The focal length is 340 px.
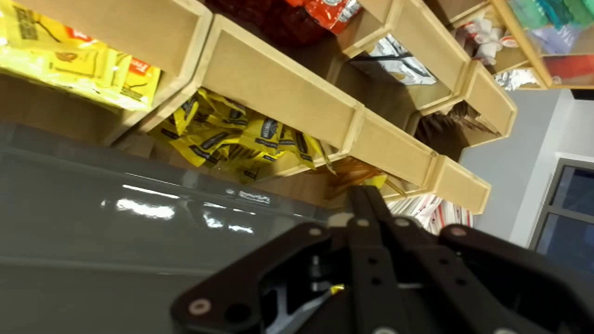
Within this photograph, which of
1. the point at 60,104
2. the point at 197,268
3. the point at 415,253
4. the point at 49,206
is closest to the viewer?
the point at 415,253

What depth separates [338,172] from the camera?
561mm

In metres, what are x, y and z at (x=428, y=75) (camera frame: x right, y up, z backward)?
(0.169, 0.122, -0.449)

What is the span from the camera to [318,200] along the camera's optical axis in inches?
22.29

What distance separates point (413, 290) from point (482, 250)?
32 mm

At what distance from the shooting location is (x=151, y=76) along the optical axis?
24.0 centimetres

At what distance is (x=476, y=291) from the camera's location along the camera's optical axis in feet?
0.27

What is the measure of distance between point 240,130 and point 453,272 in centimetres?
21.2

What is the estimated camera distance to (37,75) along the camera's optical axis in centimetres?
22.3

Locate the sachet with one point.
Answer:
[376, 180]

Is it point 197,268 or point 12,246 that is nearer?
point 12,246

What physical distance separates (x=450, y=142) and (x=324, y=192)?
0.23m

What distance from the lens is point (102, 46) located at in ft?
0.72

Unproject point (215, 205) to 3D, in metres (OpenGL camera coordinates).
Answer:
(-0.115, -0.050, -0.463)

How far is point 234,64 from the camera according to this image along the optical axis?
0.25 metres

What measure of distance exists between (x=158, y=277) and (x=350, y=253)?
0.40 meters

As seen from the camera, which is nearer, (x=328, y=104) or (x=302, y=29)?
(x=328, y=104)

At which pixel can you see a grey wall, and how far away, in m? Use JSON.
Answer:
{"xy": [116, 222], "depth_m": 0.385}

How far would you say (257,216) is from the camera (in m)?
0.52
